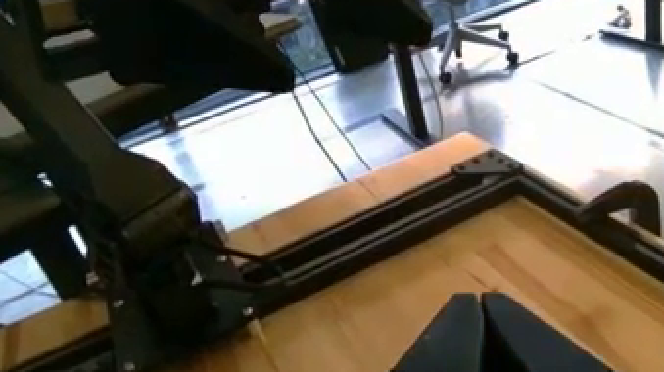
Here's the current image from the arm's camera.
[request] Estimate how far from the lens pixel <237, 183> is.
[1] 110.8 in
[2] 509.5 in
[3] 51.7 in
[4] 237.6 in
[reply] [1]
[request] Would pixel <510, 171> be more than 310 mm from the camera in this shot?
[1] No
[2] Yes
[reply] [2]
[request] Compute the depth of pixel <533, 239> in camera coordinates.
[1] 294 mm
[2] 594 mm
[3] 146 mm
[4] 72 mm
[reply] [2]
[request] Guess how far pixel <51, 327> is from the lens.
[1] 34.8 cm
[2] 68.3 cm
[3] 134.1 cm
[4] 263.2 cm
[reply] [2]
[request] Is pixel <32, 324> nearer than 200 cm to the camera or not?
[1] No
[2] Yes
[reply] [2]
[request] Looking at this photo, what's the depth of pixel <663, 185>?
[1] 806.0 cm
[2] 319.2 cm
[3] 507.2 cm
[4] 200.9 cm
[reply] [4]
